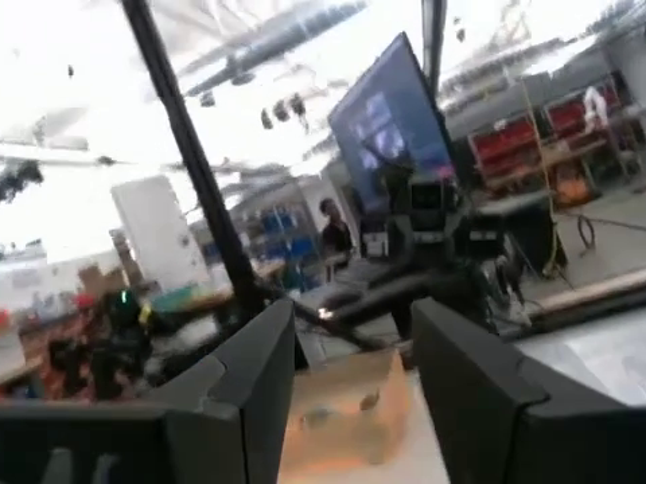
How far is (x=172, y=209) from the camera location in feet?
14.42

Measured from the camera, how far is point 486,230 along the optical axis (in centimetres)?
57.8

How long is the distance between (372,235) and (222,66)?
4.32 metres

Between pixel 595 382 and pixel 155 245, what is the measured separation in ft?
13.69

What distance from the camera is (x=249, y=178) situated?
4.78 meters

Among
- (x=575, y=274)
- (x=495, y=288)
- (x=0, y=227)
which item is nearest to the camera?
(x=495, y=288)

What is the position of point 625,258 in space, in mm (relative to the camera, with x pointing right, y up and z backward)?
(2267, -126, -3321)

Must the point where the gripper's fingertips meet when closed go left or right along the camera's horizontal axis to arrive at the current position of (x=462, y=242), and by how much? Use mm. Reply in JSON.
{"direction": "right", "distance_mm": 175}

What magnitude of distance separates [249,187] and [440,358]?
189.01 inches

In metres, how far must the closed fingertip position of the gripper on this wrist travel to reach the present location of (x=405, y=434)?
0.53

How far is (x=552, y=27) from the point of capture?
4954mm

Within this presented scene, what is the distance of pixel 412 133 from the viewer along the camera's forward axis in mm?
1249

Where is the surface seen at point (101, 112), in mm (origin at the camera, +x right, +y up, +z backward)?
(-2223, 1304, -4279)

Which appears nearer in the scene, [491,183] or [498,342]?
[498,342]

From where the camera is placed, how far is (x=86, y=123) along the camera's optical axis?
14.232ft

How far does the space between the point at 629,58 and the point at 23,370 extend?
6391 millimetres

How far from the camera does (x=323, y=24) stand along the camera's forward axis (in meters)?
4.30

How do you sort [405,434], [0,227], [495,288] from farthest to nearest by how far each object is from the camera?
1. [0,227]
2. [495,288]
3. [405,434]

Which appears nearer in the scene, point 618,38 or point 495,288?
point 495,288

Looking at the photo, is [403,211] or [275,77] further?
[275,77]

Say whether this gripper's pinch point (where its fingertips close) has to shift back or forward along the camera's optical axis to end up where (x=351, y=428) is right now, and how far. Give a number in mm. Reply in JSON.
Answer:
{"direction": "forward", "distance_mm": 420}

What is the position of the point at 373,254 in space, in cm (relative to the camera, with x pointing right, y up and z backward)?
(7.0, -1.8, -61.7)

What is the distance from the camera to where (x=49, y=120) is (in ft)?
13.43

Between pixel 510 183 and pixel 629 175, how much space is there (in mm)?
1269

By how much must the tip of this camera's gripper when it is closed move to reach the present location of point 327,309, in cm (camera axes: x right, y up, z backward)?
(0.5, -16.0, -104.2)

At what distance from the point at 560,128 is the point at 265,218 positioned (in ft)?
11.66

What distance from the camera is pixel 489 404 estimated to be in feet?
0.22
